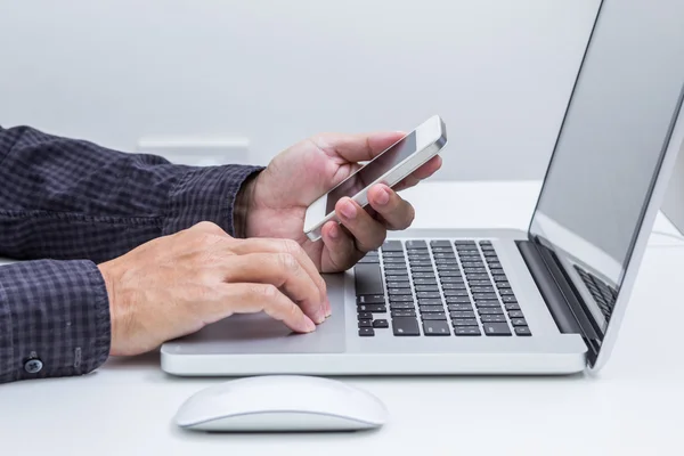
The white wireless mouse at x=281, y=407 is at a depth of 732 mm.
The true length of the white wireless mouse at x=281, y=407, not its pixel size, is 108 mm.
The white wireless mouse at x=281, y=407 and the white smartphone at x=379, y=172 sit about 250 mm from each other.
